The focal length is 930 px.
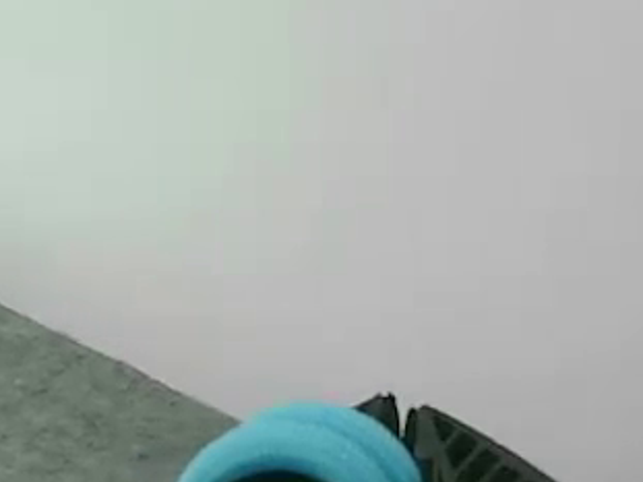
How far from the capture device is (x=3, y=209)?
56.9 cm

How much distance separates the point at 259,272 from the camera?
19.61 inches

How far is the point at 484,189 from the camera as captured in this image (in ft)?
1.348

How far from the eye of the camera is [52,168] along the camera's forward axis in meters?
0.535

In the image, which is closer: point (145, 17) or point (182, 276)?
point (145, 17)

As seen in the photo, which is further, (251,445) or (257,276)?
(257,276)

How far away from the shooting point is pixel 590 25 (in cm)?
35.5

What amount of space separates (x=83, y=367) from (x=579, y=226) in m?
0.305

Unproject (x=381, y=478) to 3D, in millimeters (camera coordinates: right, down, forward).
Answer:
(7, 28, 112)

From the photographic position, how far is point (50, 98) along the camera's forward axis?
1.680 feet

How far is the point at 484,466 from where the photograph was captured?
0.115 meters

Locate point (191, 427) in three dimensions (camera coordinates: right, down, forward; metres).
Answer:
(-0.071, 0.103, 0.537)

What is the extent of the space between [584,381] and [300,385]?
16.4 centimetres

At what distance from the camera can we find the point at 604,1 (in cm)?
34.8

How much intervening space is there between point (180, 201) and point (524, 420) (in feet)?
0.686

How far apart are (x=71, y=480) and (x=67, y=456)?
0.64 inches

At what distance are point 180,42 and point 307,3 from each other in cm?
7.3

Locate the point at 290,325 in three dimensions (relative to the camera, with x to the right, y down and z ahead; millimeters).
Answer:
(-16, 45, 506)

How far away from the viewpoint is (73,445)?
518 mm

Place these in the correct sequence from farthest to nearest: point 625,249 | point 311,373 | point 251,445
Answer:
point 311,373
point 625,249
point 251,445

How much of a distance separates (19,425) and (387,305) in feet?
0.676

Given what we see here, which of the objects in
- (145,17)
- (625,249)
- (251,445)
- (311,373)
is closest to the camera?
(251,445)
